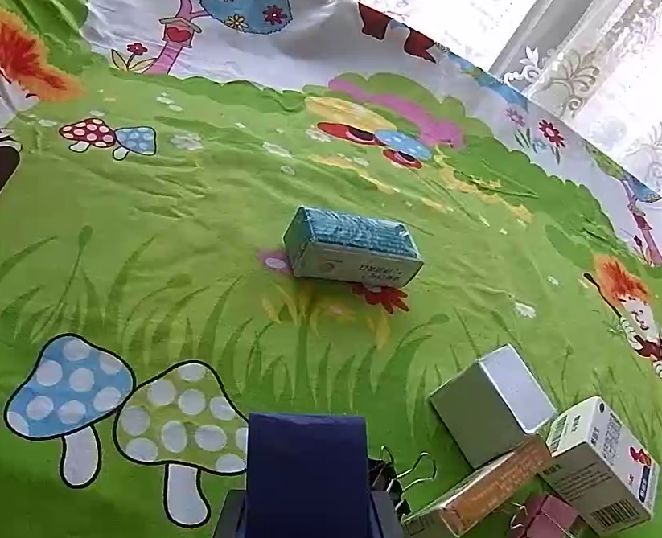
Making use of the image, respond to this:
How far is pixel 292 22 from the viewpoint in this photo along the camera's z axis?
1.581ft

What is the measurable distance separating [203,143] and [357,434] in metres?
0.257

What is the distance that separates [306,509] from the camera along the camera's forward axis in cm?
9.8

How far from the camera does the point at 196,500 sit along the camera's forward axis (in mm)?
161

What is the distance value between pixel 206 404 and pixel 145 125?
0.207 m

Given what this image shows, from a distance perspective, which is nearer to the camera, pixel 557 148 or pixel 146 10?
pixel 146 10

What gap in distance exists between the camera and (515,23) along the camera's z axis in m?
0.580

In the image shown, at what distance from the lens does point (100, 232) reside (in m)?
0.231

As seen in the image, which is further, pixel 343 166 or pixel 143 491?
pixel 343 166

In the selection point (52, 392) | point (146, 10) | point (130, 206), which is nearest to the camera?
point (52, 392)

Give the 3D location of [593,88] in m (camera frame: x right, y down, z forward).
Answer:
(0.348, -0.260, 0.572)

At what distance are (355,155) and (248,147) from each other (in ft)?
0.306

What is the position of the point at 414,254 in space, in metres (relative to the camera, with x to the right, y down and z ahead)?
(0.046, -0.009, 0.275)

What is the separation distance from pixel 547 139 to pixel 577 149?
5.8 centimetres

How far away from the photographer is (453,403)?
0.230 m

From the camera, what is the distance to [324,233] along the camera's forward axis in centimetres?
25.1

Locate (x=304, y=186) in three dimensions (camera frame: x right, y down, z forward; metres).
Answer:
(-0.017, -0.054, 0.324)

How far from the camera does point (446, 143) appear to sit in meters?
0.481

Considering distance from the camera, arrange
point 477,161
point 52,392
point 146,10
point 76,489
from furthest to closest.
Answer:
point 477,161
point 146,10
point 52,392
point 76,489

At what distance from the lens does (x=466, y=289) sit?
32.2 cm

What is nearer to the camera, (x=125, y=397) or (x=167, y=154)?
(x=125, y=397)

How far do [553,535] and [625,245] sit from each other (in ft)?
1.496

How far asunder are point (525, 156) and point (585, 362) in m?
0.285
